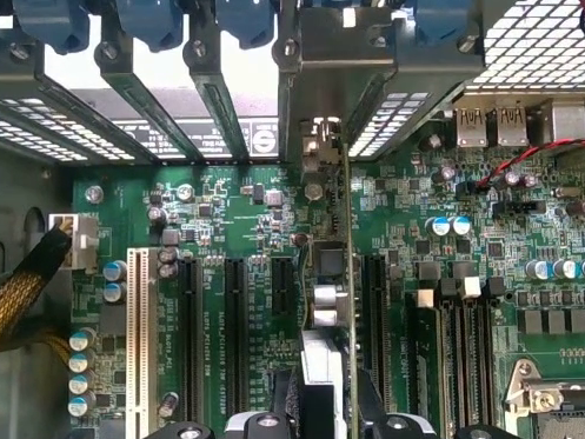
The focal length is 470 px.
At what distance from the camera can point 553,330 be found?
8.14 inches

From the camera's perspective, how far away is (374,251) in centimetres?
21.3

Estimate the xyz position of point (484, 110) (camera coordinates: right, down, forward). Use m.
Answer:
(0.083, -0.048, 0.201)

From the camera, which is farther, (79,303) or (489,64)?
(79,303)

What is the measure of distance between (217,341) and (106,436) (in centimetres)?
6.2

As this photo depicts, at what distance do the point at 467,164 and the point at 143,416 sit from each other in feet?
0.595

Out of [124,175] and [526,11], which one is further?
[124,175]

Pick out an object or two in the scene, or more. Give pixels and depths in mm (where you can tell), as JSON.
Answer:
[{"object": "gpu", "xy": [347, 265]}, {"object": "green motherboard", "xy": [239, 217], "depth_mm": 212}]

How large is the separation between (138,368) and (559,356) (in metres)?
0.187

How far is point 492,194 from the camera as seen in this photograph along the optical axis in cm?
21.5

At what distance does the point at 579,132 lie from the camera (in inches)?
7.45

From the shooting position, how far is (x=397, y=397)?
0.208 metres

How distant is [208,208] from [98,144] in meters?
0.058

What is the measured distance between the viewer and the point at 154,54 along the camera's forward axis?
0.342 feet

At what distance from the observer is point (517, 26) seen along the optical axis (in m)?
0.130

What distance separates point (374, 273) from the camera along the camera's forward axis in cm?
20.7

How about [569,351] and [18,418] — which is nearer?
[18,418]

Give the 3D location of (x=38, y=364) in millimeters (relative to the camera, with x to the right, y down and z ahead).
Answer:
(-106, 61, 192)
